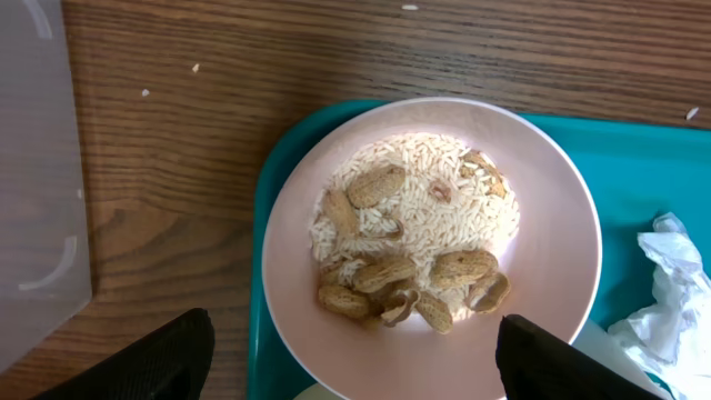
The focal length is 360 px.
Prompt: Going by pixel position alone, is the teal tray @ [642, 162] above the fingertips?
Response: Yes.

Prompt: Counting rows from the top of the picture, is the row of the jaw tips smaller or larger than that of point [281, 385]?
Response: The row number is smaller for the jaw tips.

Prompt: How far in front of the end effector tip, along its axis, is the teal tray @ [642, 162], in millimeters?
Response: Moving straight along its axis, the tool tip reaches the level of the teal tray after 85 mm.

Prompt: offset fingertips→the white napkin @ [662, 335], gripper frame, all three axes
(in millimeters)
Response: The three-part move needed to put the fingertips on the white napkin is 132 mm to the right, 47 mm down and 42 mm forward.

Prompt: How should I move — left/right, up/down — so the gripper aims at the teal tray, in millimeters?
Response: Relative to where the gripper currently aims, the teal tray lies 132 mm to the right and 16 mm up.

